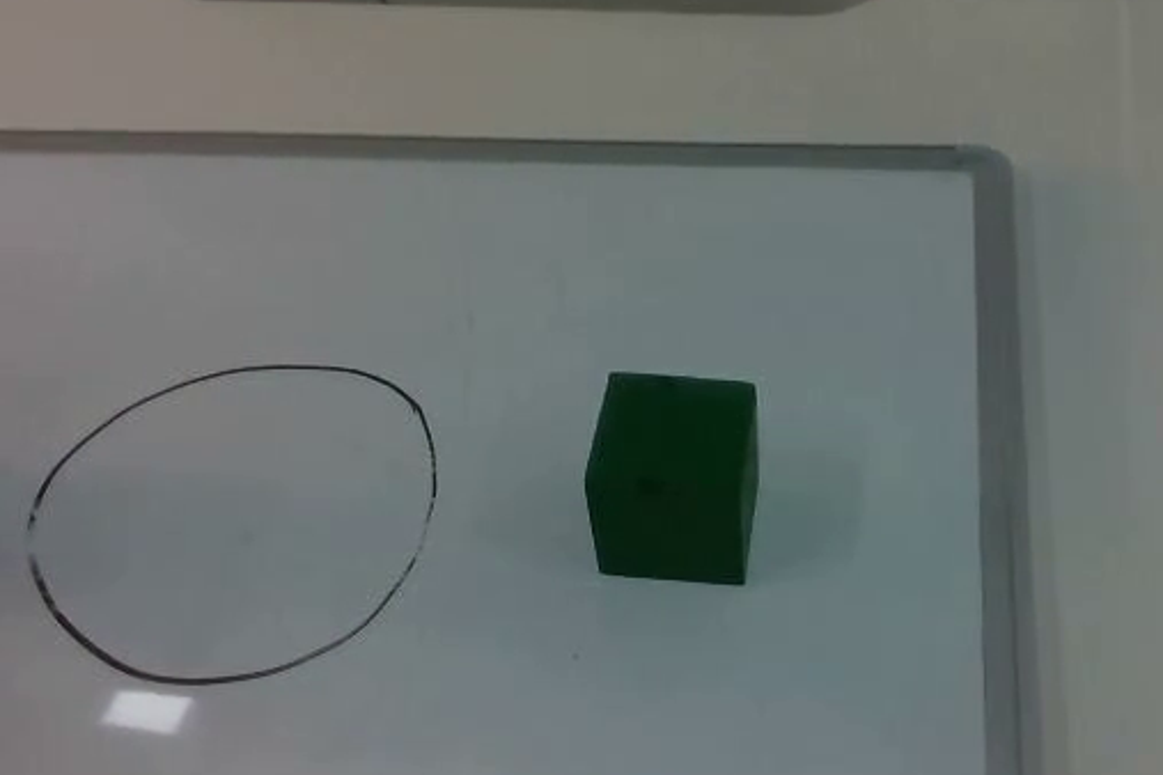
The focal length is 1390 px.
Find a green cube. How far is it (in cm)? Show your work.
Position in the image: (675, 445)
Edge pixels: (663, 579), (680, 378)
Size in the image = sqrt((680 - 663)**2 + (579 - 378)**2) = 202 px
Real size ~ 6.7 cm
Distance = focal length * real size / size in the image = 1390 * 6.7 / 202 = 46.1 cm
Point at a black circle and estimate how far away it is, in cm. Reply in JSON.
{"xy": [246, 370], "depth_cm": 55.0}
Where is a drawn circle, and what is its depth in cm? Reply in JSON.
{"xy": [232, 526], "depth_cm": 49.8}
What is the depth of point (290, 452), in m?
0.520
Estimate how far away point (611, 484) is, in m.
0.434
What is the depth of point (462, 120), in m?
0.659
